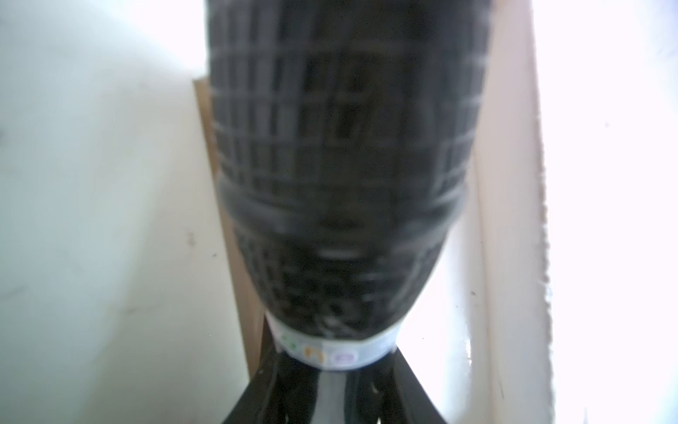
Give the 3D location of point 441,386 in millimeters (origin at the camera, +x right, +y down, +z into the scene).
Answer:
(69, 107, 153)

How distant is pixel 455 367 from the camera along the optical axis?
14.8cm

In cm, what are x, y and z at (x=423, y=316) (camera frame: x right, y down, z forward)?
(5.5, 6.3, 14.9)

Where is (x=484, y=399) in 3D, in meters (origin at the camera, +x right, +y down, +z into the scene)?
(0.091, 0.109, 0.145)

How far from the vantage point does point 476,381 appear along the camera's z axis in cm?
14.5

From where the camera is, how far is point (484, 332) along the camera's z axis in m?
0.137

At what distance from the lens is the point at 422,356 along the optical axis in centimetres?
15.4

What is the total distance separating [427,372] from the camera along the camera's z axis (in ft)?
0.508

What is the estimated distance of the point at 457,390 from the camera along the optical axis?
15.1 centimetres

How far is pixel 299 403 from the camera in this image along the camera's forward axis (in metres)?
0.062

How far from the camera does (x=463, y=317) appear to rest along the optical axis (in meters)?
0.141

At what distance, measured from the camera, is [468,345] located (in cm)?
14.3
